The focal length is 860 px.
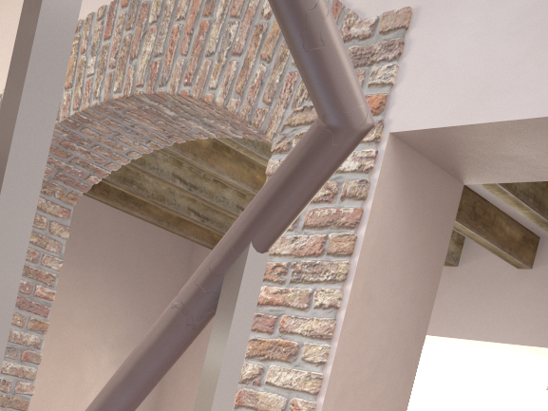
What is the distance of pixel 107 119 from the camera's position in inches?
150

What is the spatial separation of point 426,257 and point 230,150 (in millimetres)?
2646

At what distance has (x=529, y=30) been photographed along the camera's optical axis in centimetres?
233

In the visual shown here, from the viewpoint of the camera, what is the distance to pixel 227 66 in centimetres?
314

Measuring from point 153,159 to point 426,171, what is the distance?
3.04 metres

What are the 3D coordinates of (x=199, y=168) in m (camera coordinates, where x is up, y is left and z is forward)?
(0.19, 0.41, 5.10)

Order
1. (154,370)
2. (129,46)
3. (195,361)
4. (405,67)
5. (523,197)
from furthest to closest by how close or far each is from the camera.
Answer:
(195,361)
(523,197)
(129,46)
(405,67)
(154,370)

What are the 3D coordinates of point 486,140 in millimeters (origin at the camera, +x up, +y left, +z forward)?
(157, -552, 2413)

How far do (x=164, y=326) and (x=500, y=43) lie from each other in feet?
5.29

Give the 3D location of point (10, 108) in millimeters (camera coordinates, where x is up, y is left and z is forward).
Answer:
(67, 193, 683)

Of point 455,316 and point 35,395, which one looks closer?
point 455,316

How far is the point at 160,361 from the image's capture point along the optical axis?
1.02m

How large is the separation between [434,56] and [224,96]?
828 mm

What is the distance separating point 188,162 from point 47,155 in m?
4.38

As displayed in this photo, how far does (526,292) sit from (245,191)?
180 centimetres

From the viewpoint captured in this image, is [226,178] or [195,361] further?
[195,361]

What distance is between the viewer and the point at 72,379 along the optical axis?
6.92 m

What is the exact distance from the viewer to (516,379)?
6.80 m

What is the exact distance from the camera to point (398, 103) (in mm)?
2549

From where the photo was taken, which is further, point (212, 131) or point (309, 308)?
point (212, 131)

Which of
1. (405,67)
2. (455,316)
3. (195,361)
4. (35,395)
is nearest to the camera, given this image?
(405,67)

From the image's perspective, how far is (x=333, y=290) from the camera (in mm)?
2451

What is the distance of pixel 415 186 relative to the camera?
262cm
